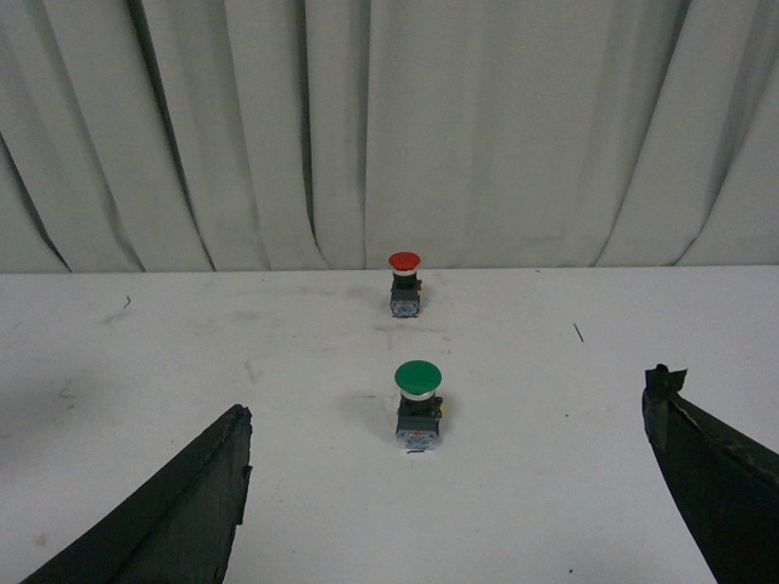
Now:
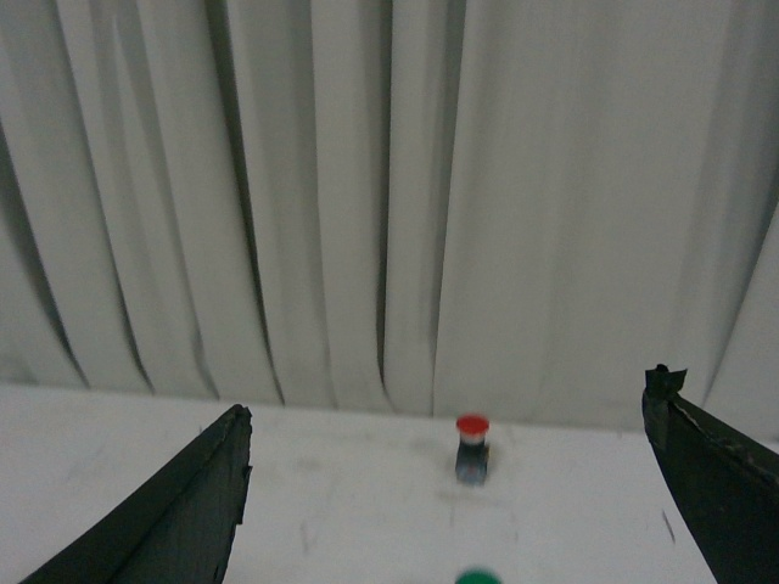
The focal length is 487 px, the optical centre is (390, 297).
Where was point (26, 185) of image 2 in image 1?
out of view
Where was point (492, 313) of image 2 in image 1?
[418, 153]
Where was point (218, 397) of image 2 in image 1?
[143, 269]
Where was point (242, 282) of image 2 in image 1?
[154, 136]
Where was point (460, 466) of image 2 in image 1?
[395, 302]
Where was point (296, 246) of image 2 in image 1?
[209, 90]
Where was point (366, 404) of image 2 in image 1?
[299, 261]
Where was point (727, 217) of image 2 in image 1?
[637, 42]
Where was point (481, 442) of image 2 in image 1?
[413, 275]
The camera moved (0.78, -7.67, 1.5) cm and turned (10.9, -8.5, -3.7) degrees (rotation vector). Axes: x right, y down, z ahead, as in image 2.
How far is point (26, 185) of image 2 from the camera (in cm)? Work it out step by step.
In image 1: out of view, so can't triangulate
Depth: about 64.9 cm
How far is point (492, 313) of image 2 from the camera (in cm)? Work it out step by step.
In image 1: (418, 153)
Lens distortion: small
Corrected for the turn = (418, 153) rotated by (-10.9, 8.5, 3.7) degrees = (496, 252)
Disparity in y = 252 - 313 = -61 px
Pixels from centre = 252 - 297 = -45 px
Depth = (focal length * move down - pixels from centre * move ahead) / disparity = (487 * (-7.67) - (-45) * 1.5) / (-61) = (-3735.29 - (-67.5)) / (-61) = -3667.79 / (-61) = 60.1 cm
